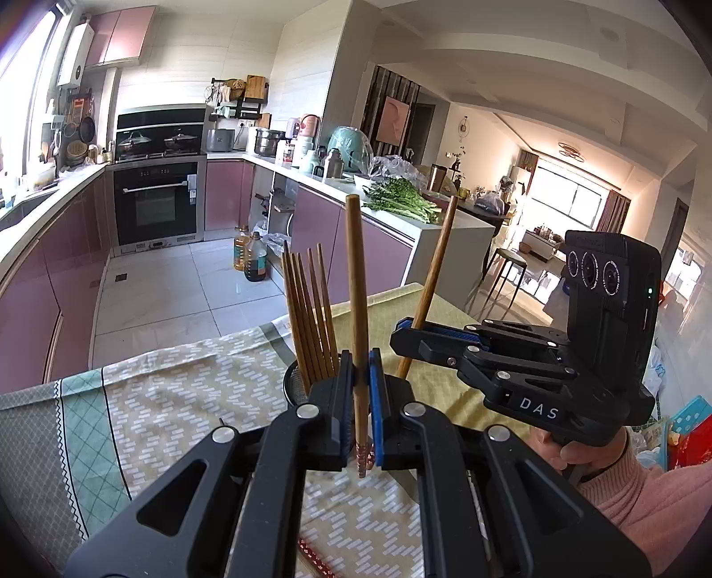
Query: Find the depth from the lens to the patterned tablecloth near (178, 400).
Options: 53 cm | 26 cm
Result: 26 cm
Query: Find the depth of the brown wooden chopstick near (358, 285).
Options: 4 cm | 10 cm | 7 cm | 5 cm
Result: 10 cm
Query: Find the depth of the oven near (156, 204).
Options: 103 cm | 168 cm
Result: 168 cm
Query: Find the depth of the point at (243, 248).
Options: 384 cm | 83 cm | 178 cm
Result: 178 cm
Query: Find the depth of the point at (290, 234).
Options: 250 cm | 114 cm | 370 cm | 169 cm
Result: 169 cm
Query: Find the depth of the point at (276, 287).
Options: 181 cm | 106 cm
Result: 181 cm
